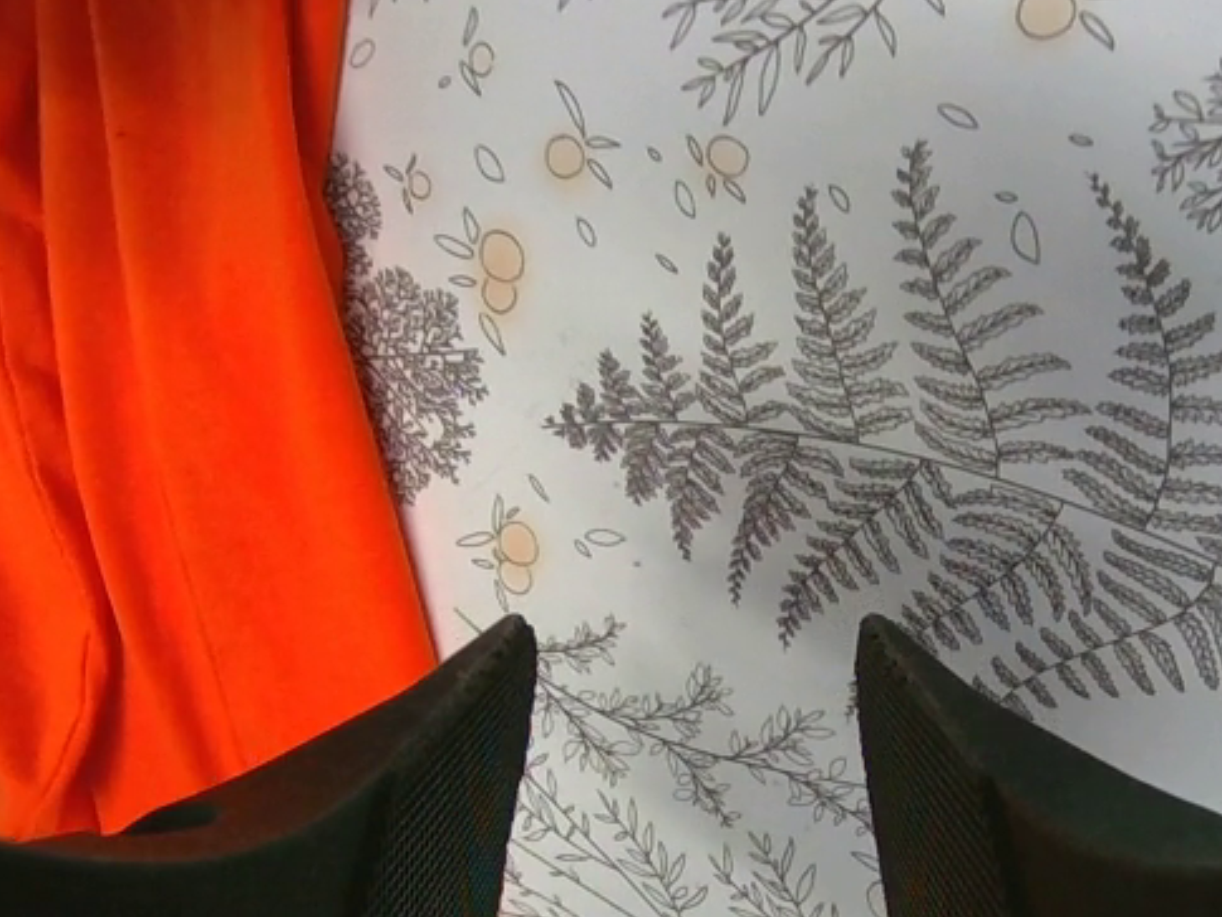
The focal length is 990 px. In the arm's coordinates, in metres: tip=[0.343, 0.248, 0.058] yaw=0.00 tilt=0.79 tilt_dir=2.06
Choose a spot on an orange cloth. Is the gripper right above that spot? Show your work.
Orange cloth: at (154, 585)
Spot straight below the gripper: (791, 571)
Gap right in the picture ≈ -0.163 m
Gap up in the picture ≈ -0.018 m
Picture right, in the arm's axes = (cos(yaw), sin(yaw)) = (cos(0.00), sin(0.00)) = (1.000, 0.000)
Picture up, in the arm's axes = (-sin(yaw), cos(yaw)) = (0.000, 1.000)
Move = gap right × picture right + gap up × picture up = -0.163 × (1.000, 0.000) + (-0.018) × (0.000, 1.000) = (-0.163, -0.018) m
Target = tip + move = (0.343, 0.248) + (-0.163, -0.018) = (0.180, 0.230) m
Distance to move = √((-0.163)² + (-0.018)²) = 0.164 m
Lined up (within 0.02 m)? 0.164 ≥ 0.02, so no
